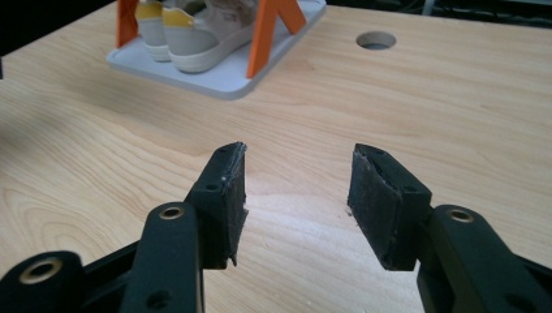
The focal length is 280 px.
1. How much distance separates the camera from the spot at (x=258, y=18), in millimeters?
Around 299 millimeters.
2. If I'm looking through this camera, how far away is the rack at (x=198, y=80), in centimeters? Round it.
Around 33 centimeters.
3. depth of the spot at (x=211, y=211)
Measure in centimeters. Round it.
Around 7 centimeters.
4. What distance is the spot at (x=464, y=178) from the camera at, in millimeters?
Around 215 millimeters.
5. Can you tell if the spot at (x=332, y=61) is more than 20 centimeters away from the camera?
Yes.
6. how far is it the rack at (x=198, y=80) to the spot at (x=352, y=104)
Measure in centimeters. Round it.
Around 18 centimeters.
